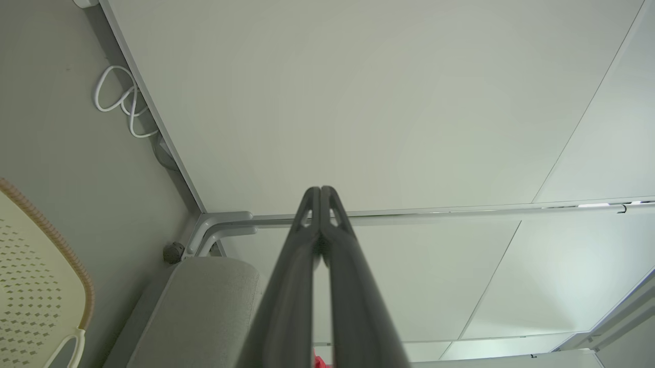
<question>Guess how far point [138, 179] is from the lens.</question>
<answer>Maybe 0.676 metres.</answer>
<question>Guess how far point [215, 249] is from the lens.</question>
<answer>Maybe 0.946 metres.</answer>
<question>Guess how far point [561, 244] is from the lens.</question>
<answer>Maybe 0.955 metres.</answer>
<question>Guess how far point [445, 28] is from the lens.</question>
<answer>Maybe 0.555 metres.</answer>
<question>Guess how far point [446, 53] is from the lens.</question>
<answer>Maybe 0.585 metres.</answer>
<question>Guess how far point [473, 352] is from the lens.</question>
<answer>Maybe 1.548 metres.</answer>
